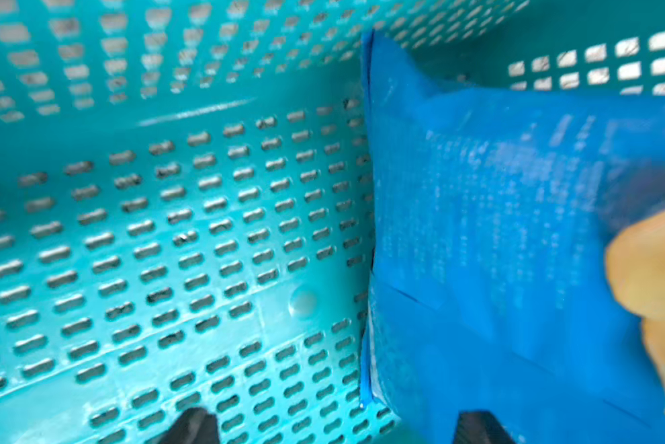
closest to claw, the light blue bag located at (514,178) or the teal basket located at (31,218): The light blue bag.
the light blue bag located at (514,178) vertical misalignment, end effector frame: 2.9 cm up.
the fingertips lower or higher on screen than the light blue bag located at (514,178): Lower.
